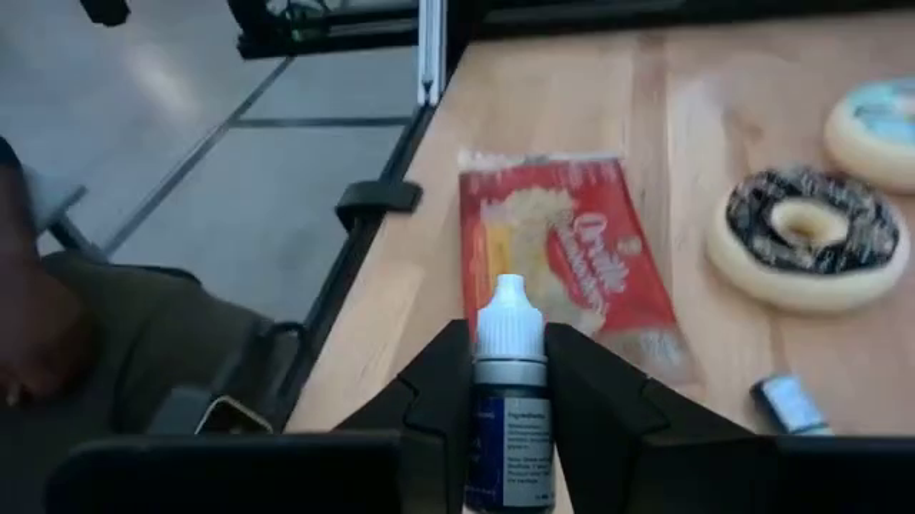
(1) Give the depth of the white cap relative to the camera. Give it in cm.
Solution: ~9 centimetres
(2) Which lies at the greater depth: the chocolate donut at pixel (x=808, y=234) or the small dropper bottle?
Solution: the chocolate donut
